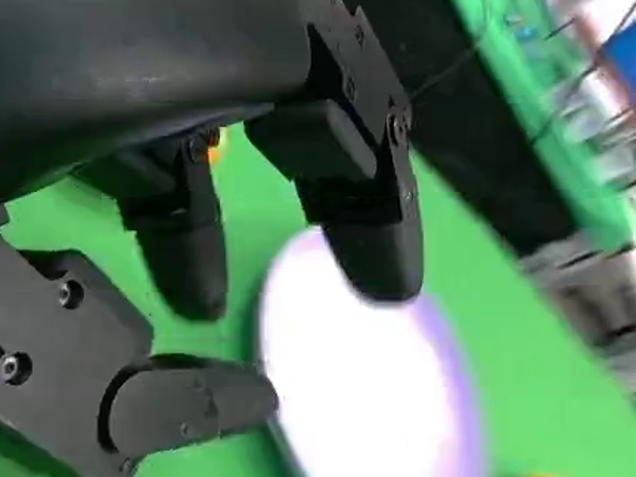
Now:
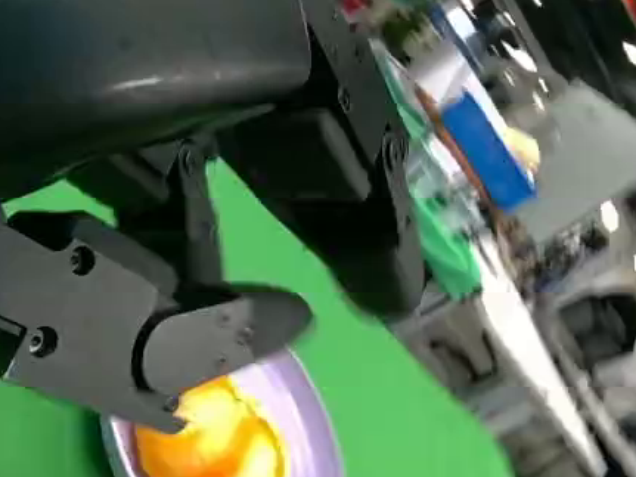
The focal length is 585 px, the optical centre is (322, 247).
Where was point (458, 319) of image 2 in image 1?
[601, 274]
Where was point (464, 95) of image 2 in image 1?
[629, 23]
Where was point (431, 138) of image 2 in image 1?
[589, 74]
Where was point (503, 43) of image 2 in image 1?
out of view
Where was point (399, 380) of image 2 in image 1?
[538, 337]
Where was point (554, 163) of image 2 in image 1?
out of view
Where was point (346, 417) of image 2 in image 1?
[483, 374]
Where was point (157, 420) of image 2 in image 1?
on the gripper
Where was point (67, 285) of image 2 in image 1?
moved
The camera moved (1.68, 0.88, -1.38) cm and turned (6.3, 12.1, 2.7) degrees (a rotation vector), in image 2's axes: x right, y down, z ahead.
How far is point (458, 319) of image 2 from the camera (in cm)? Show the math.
Same point in image 1: (601, 274)
Lens distortion: small
Without the rotation = (601, 274) rotated by (-6.3, -12.1, -2.7) degrees = (465, 325)
Shift in x = 465 − 458 = 7 px, too small to triangulate
Estimated depth ≈ 291.5 cm
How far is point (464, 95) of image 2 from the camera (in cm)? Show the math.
Same point in image 1: (629, 23)
Lens distortion: small
Without the rotation = (629, 23) rotated by (-6.3, -12.1, -2.7) degrees = (470, 99)
Shift in x = 470 − 464 = 6 px, too small to triangulate
Estimated depth ≈ 101.0 cm
